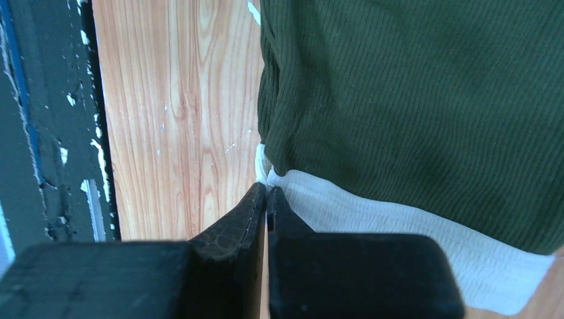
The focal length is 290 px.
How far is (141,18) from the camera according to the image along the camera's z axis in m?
0.15

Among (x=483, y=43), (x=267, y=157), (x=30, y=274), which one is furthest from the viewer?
(x=267, y=157)

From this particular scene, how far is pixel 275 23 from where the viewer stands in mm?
126

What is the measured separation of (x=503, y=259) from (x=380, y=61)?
0.319 feet

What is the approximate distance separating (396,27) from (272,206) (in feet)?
0.28

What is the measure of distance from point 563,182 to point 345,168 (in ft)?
0.26

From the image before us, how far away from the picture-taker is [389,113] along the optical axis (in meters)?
0.12

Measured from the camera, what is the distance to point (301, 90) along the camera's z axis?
0.427 feet

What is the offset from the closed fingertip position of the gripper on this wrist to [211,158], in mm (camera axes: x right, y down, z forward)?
(-33, -18, 16)

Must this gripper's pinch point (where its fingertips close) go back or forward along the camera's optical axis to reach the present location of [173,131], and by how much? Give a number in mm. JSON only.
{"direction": "forward", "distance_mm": 19}

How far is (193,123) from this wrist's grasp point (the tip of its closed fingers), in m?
0.06

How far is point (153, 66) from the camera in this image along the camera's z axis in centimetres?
16.1

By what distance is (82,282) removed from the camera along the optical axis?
0.102 feet

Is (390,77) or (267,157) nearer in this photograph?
(390,77)

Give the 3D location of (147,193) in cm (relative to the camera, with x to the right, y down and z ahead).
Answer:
(-8.7, 2.4, 18.8)

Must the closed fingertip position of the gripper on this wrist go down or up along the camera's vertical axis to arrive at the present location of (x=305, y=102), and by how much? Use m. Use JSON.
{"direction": "up", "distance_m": 0.044}

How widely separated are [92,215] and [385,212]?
0.676 ft

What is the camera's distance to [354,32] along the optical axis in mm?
117

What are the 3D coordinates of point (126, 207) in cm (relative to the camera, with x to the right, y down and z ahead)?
(-10.7, 3.5, 19.8)

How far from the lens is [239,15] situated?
0.453ft

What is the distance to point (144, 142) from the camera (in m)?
0.18

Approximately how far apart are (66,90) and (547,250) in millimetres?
271

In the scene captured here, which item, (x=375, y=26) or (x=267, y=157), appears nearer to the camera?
(x=375, y=26)

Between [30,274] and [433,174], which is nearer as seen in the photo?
[30,274]

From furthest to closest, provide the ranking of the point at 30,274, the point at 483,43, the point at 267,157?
the point at 267,157, the point at 483,43, the point at 30,274

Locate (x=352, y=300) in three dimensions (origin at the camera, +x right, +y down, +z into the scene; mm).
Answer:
(8, 15, 30)

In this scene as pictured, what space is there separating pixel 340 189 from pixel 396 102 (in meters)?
0.05
